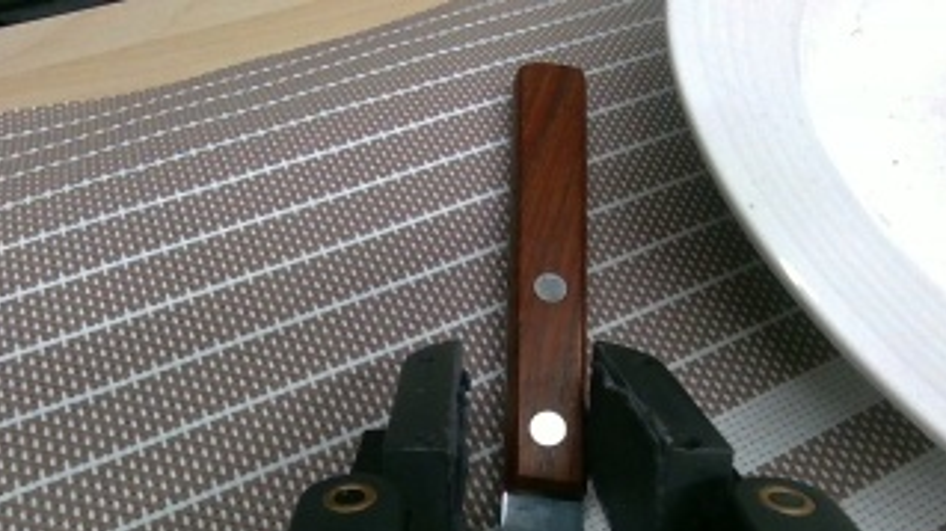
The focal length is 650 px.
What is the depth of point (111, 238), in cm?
12.7
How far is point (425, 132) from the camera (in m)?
0.145
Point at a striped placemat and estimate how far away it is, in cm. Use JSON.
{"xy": [203, 241], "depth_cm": 12.8}
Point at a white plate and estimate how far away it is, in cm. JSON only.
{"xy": [897, 114], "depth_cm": 14.4}
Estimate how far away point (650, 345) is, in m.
0.123
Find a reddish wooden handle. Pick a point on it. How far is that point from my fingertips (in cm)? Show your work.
Where the fingertips would meet: at (526, 399), depth ≈ 11.4 cm
Reddish wooden handle: at (547, 369), depth ≈ 9.5 cm
Ahead = object depth - fingertip depth = 9.5 - 11.4 = -1.9 cm
Right of the fingertips ≈ 0.1 cm
Down from the fingertips ≈ -0.6 cm
Total distance = √(ahead² + right² + down²) = √((-1.9)² + 0.1² + (-0.6)²) = 2.0 cm
